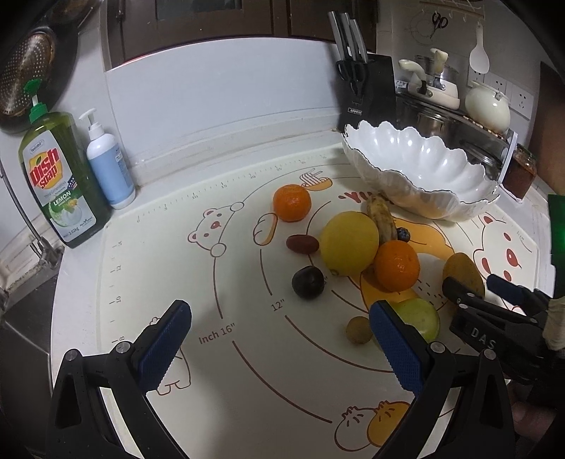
Input: The point at (149, 89): more than 60 cm from the lens or not? (yes/no)
Output: No.
Input: Of the point at (209, 356) and the point at (376, 262), is the latter farther from the camera? (yes/no)
Output: Yes.
Input: How far does the point at (354, 268) lie from the point of view of this shot? Report lengths in cm.
Output: About 17.6 cm.
Input: Is the point at (449, 309) or the point at (456, 303) the nearer one?
Output: The point at (456, 303).
Input: distance camera the point at (106, 192)
Report lengths in cm.
Output: About 27.8 cm.
Input: Estimate, in the real 3D scene, the distance from the point at (149, 89) to the point at (449, 309). Report lengths in cm.
Output: About 53.6 cm.
Input: What's the spatial distance between the point at (209, 356) and the point at (354, 268)? Report lengths in cm.
Output: About 14.1 cm.
